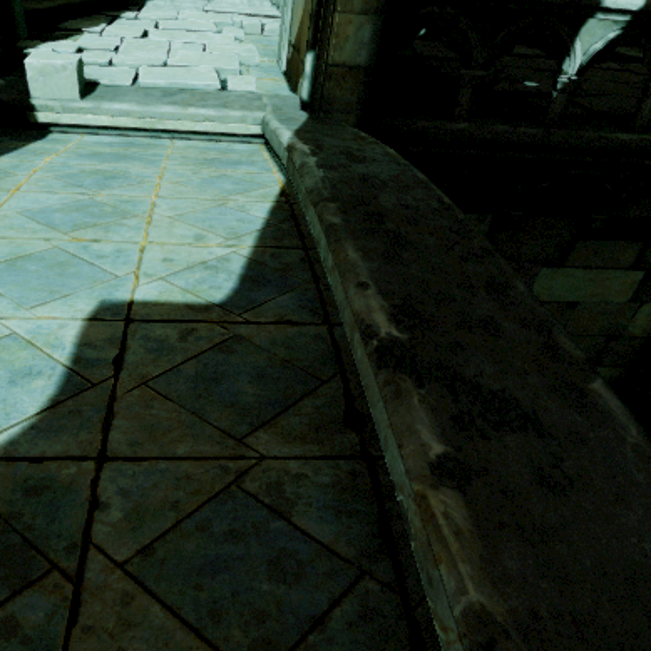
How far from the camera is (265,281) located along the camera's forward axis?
273 cm

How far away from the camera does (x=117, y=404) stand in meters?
1.88

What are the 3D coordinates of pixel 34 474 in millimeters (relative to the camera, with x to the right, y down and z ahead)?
(-935, 478, 1583)

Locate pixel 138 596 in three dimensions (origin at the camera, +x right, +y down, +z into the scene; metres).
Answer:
(-0.51, 0.74, 1.36)

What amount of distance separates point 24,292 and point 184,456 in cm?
125

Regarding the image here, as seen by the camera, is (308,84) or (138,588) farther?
(308,84)

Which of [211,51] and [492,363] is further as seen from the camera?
[211,51]

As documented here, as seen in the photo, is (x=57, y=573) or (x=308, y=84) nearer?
(x=57, y=573)

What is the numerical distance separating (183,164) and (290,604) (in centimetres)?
383

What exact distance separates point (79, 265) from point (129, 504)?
4.91 ft

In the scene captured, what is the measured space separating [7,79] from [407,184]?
15.5 ft

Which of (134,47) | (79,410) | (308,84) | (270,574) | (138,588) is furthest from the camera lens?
(134,47)

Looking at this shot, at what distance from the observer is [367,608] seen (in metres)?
1.47

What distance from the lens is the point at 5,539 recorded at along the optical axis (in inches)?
55.3

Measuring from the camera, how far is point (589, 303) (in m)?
8.14

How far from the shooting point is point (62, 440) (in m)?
1.70

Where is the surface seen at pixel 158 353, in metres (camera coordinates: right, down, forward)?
(-0.70, 0.12, 2.14)

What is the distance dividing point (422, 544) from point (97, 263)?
6.85 ft

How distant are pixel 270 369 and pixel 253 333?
240 mm

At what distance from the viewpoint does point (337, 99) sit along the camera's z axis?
5573mm

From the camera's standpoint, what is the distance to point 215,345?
224 cm

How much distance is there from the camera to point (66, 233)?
113 inches

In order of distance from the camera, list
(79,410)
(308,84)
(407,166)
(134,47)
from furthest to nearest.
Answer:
(134,47)
(308,84)
(407,166)
(79,410)
